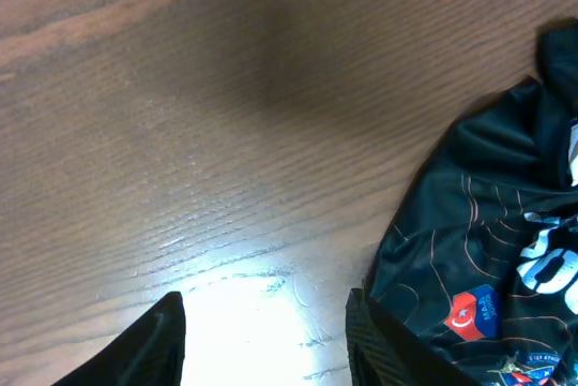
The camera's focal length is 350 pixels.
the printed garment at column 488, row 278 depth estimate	8.6 inches
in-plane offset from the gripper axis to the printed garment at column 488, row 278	Right 5.6 inches; down 2.7 inches
